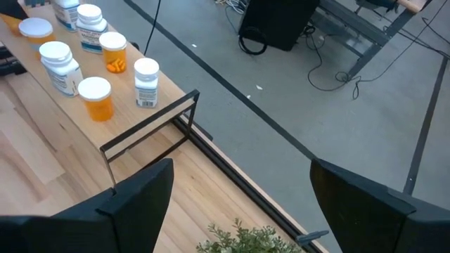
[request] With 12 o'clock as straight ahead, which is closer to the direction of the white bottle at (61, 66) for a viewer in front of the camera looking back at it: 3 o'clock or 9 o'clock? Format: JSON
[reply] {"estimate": "3 o'clock"}
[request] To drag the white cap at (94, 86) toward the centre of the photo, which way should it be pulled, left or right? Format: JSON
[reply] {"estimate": "right"}
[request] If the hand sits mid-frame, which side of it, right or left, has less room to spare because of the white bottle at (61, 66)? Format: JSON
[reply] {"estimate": "left"}
